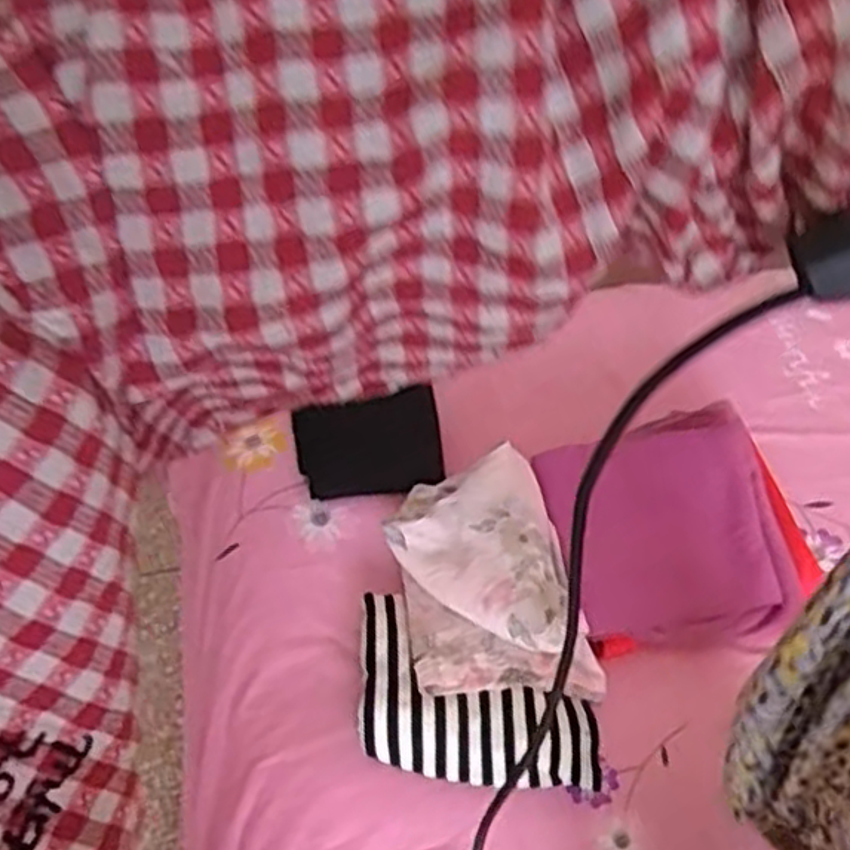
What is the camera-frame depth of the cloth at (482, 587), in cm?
89.7
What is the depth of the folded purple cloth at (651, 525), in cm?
92.9
